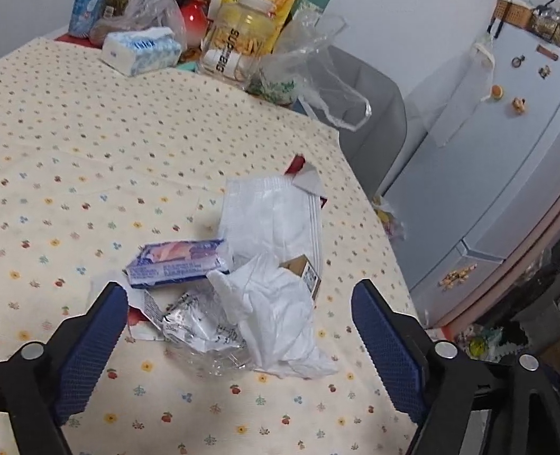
The flat white paper bag located at column 269, row 219 lies at roughly 29 cm from the camera.
The camera sees the blue can located at column 86, row 10 at a depth of 48 cm.
The depth of the crumpled white tissue located at column 275, row 319 is 20 cm.
The picture puts the tissue pack located at column 143, row 52 at a depth of 46 cm.
The surface at column 55, row 351 sits 6 cm from the camera.
